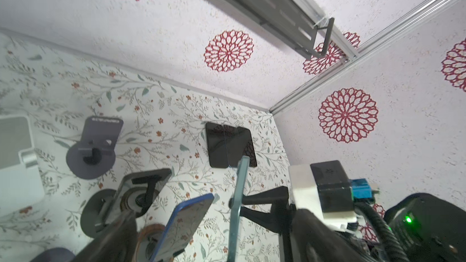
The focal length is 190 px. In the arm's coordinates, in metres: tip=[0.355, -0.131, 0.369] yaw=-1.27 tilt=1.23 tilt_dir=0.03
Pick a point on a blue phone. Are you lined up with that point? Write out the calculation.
Blue phone: at (182, 225)
Where the gripper would land if lowered vertically: (99, 256)
Offset right in the image ≈ 0.080 m
Offset up in the image ≈ 0.032 m
Image right, in the arm's axes = (cos(yaw), sin(yaw)) = (cos(-1.27), sin(-1.27)) = (0.296, -0.955)
Image up, in the arm's axes = (-sin(yaw), cos(yaw)) = (0.955, 0.296)
Move = offset right * image right + offset up * image up = 0.080 * (0.296, -0.955) + 0.032 * (0.955, 0.296) = (0.054, -0.067) m
Target = tip + move = (0.355, -0.131) + (0.054, -0.067) = (0.409, -0.198) m
Length of the move = sqrt(0.054^2 + (-0.067)^2) = 0.086 m
Lined up (within 0.02 m)? 0.086 >= 0.02, so no
